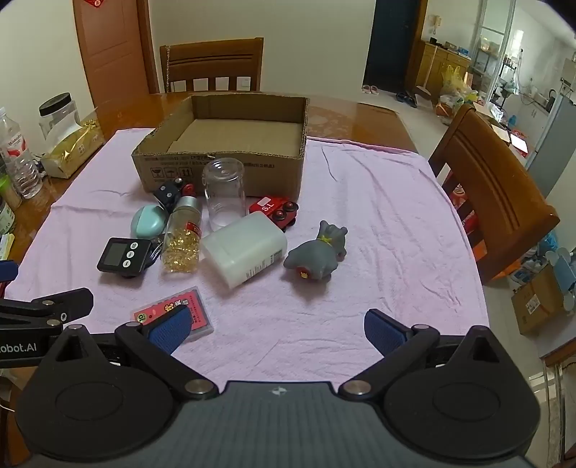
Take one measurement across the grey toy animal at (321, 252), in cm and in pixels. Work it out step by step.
Physical span ≈ 4.5 cm
Edges: (306, 241), (338, 264)
Span in pixels = √((338 - 306)² + (264 - 241)²) = 39 px
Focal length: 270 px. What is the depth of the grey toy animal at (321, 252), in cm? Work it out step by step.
Depth = focal length · physical span / span in pixels = 270 · 4.5 / 39 = 31.2 cm
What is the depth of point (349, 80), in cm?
180.5
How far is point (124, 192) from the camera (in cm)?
39.3
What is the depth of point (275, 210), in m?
0.342
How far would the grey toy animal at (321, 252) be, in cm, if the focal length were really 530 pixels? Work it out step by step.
Depth = focal length · physical span / span in pixels = 530 · 4.5 / 39 = 61.2 cm
